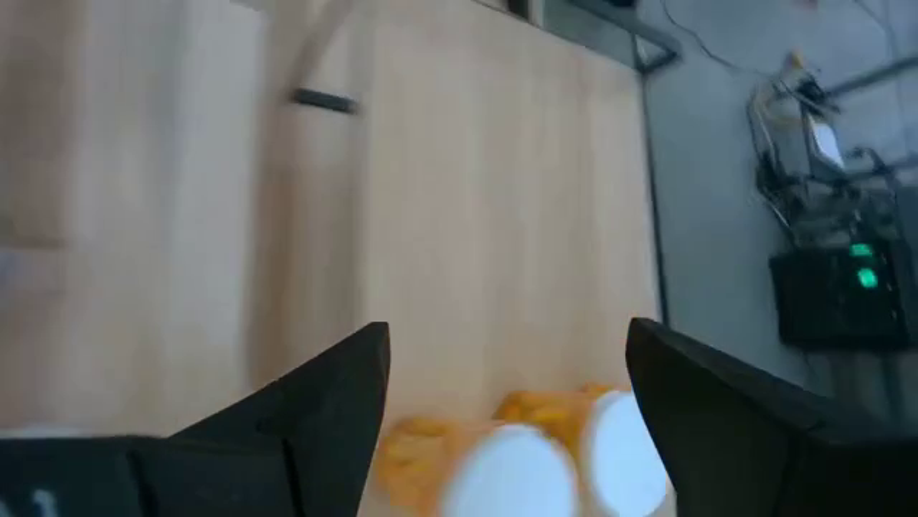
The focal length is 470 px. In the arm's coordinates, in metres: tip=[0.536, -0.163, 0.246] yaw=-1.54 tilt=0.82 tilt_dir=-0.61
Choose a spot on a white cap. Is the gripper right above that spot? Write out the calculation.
White cap: pixel (514, 480)
Spot straight below the gripper: (283, 372)
Offset right in the picture: about 0.026 m
Offset up in the picture: about -0.037 m
Picture right, in the arm's axes = (cos(yaw), sin(yaw)) = (cos(-1.54), sin(-1.54)) = (0.031, -1.000)
Picture up, in the arm's axes = (-sin(yaw), cos(yaw)) = (1.000, 0.031)
Move = offset right * picture right + offset up * picture up = 0.026 * (0.031, -1.000) + (-0.037) * (1.000, 0.031) = (-0.036, -0.027) m
Goal = tip + move = (0.536, -0.163) + (-0.036, -0.027) = (0.500, -0.190) m
Length of the move = sqrt((-0.036)^2 + (-0.027)^2) = 0.045 m
Lined up (within 0.02 m)? 0.045 >= 0.02, so no
